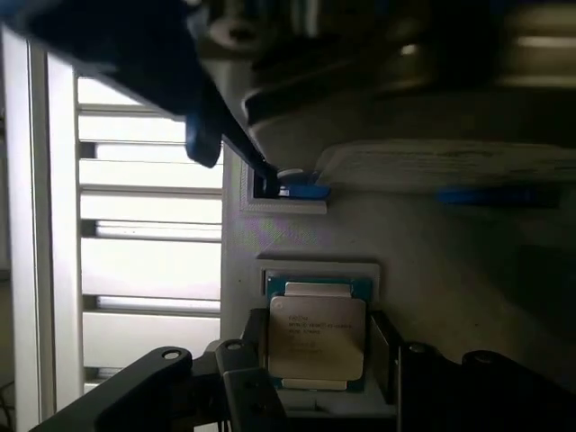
Operator: Which object, point (308, 360) or point (83, 256), has more distance to the camera?
Robot: point (83, 256)
Operator: camera to point (544, 346) distance pls
In mm, please.
Robot: 172
Operator: At what distance from the camera does point (533, 277) appear? In mm, please.
Robot: 170
Operator: How far are point (544, 346) and point (308, 360) from each other? In mm, please.
Robot: 122
Operator: Length of the straight line joining point (533, 277) and point (446, 315)? In mm, please.
Robot: 45
